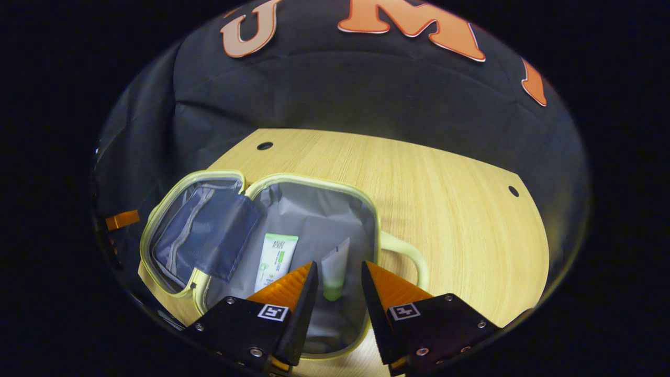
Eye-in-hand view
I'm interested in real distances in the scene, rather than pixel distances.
Input: What distance separates the point at (392,87) from the point at (468,163)?
Output: About 369 mm, straight-line.
Input: camera to the point at (300,143) distance pls
Output: Looks like 474 mm.
Input: Depth to the point at (377,281), please.
Output: It's 103 mm away.
Input: Which object, the point at (341,172) or the point at (442,152), has more distance to the camera?
Output: I think the point at (442,152).
Input: Can you tell how far the point at (392,87) is from the camera?
Output: It's roughly 330 mm from the lens.
Input: Tell me if the point at (468,163) is nearer to the camera than 800 mm. Answer yes or no.
Output: Yes.
